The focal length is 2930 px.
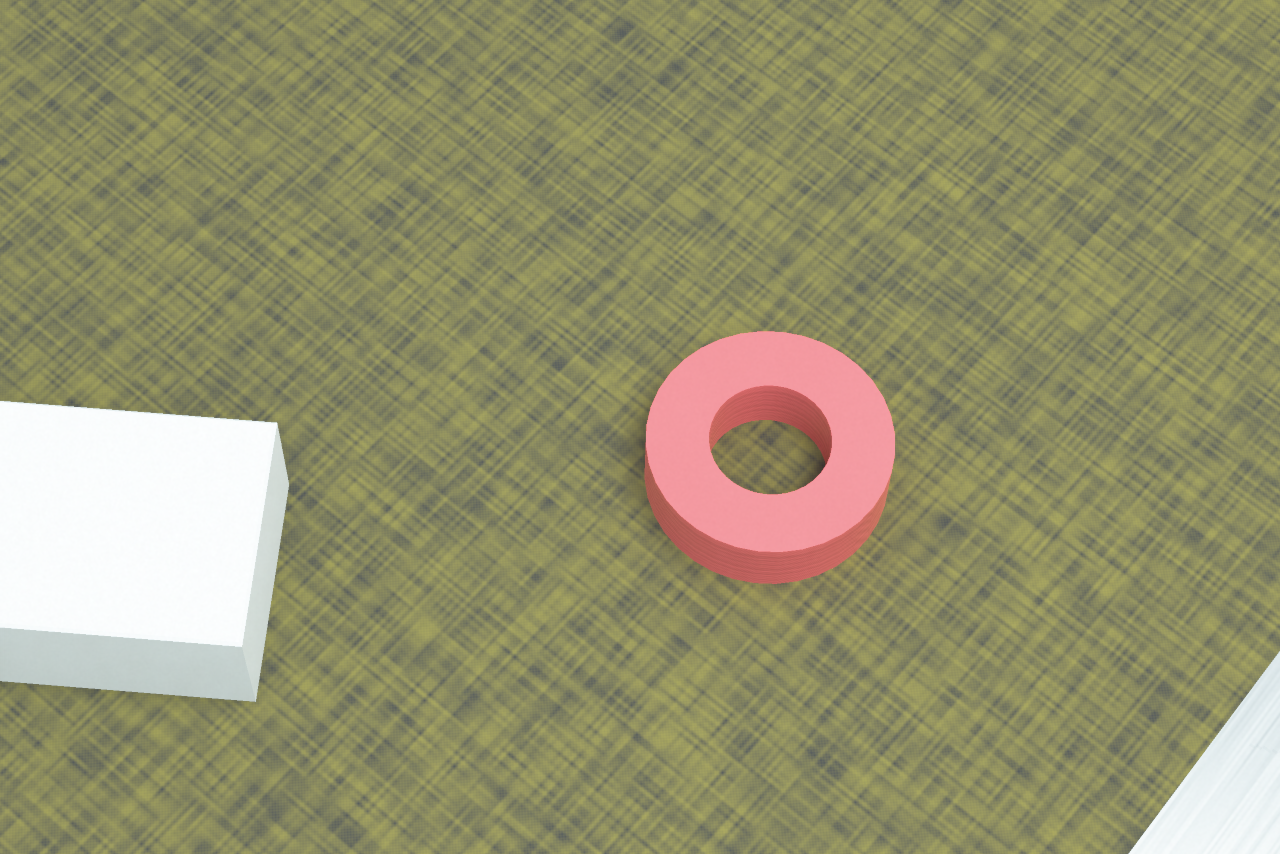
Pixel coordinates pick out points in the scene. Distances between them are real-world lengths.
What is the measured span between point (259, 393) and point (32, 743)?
0.370ft

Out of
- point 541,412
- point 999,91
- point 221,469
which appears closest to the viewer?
point 221,469

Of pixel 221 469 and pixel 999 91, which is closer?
pixel 221 469

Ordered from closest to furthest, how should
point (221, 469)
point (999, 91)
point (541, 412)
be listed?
point (221, 469)
point (541, 412)
point (999, 91)

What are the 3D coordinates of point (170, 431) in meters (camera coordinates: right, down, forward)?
(-0.118, 0.001, 0.739)

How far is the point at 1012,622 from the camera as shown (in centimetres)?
75.7

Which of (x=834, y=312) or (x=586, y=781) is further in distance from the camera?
(x=834, y=312)

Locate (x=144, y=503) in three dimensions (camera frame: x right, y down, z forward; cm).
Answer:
(-12.3, 1.9, 72.9)

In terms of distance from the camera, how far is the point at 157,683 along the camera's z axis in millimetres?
737

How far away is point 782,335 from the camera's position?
0.775 m

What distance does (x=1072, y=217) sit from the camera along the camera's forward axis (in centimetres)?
81.6

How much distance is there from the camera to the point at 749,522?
74.9 centimetres

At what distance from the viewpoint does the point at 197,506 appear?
729 millimetres

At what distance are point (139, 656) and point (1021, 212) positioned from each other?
0.274 m

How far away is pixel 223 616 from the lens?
71.5cm

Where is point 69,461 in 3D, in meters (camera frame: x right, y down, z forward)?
(-0.143, 0.009, 0.734)

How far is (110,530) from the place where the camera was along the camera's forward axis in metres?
0.726

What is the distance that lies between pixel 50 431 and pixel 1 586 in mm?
44

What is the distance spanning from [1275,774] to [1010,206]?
0.583ft

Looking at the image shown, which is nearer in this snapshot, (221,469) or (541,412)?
(221,469)

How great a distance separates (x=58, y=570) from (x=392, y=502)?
94 millimetres

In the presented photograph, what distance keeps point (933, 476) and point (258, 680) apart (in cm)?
18.5

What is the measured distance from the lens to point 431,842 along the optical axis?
72.7 cm
